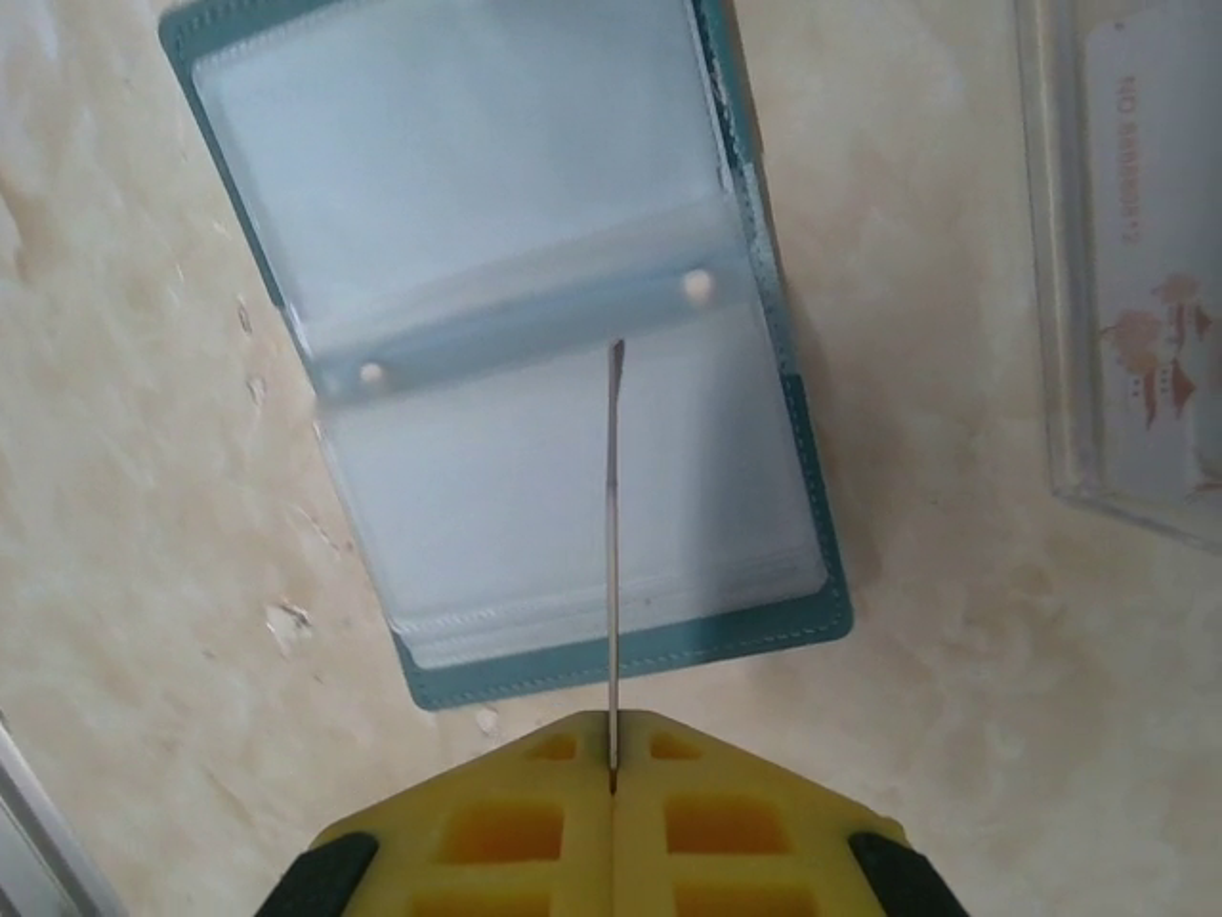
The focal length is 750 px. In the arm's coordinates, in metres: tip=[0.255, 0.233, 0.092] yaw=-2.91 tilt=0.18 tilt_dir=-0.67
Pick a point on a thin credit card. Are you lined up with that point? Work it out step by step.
Thin credit card: pixel (613, 556)
Going straight down, the gripper lands at: (650, 531)
Gap right in the picture ≈ -0.007 m
Gap up in the picture ≈ -0.005 m
Picture right, in the arm's axes = (cos(yaw), sin(yaw)) = (cos(-2.91), sin(-2.91)) = (-0.973, -0.230)
Picture up, in the arm's axes = (-sin(yaw), cos(yaw)) = (0.230, -0.973)
Move = gap right * picture right + gap up * picture up = -0.007 * (-0.973, -0.230) + (-0.005) * (0.230, -0.973) = (0.006, 0.006) m
Goal = tip + move = (0.255, 0.233) + (0.006, 0.006) = (0.261, 0.239) m
Length of the move = sqrt(0.006^2 + 0.006^2) = 0.008 m
Lined up (within 0.02 m)? 0.008 < 0.02, so yes
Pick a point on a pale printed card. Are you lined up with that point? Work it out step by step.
Pale printed card: pixel (1156, 287)
Going straight down, the gripper lands at: (650, 531)
Gap right in the picture ≈ 0.097 m
Gap up in the picture ≈ 0.051 m
Picture right, in the arm's axes = (cos(yaw), sin(yaw)) = (cos(-2.91), sin(-2.91)) = (-0.973, -0.230)
Picture up, in the arm's axes = (-sin(yaw), cos(yaw)) = (0.230, -0.973)
Move = gap right * picture right + gap up * picture up = 0.097 * (-0.973, -0.230) + 0.051 * (0.230, -0.973) = (-0.083, -0.072) m
Goal = tip + move = (0.255, 0.233) + (-0.083, -0.072) = (0.172, 0.161) m
Length of the move = sqrt((-0.083)^2 + (-0.072)^2) = 0.110 m
Lined up (within 0.02 m)? 0.110 >= 0.02, so no
